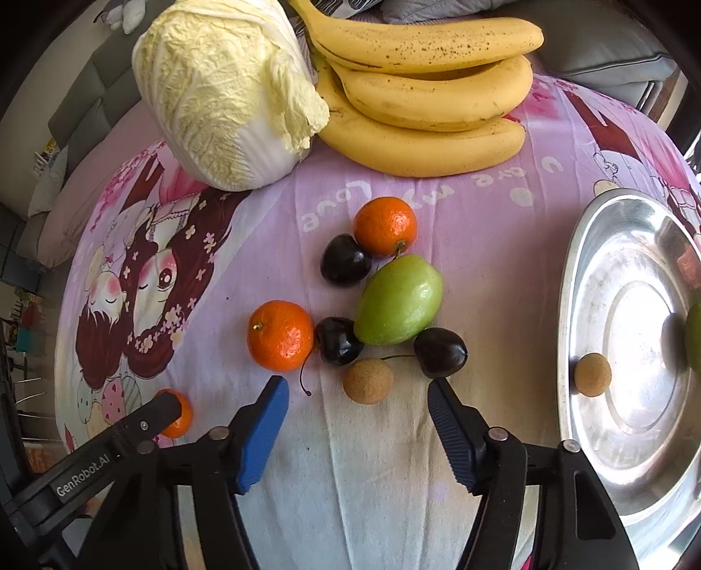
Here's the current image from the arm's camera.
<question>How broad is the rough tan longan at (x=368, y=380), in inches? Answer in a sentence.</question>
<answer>Width-wise, the rough tan longan at (x=368, y=380) comes in at 1 inch.</answer>
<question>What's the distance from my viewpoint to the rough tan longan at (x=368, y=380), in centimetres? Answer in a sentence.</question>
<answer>The rough tan longan at (x=368, y=380) sits 13 centimetres from the camera.</answer>
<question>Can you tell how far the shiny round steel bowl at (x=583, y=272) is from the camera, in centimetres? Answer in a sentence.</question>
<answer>The shiny round steel bowl at (x=583, y=272) is at a depth of 13 centimetres.</answer>
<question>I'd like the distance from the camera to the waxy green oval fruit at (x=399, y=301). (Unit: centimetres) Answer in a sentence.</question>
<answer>The waxy green oval fruit at (x=399, y=301) sits 13 centimetres from the camera.</answer>
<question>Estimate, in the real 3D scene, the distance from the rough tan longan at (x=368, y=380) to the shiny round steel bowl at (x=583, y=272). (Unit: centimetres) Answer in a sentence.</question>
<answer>The vector from the rough tan longan at (x=368, y=380) to the shiny round steel bowl at (x=583, y=272) has a length of 15 centimetres.</answer>
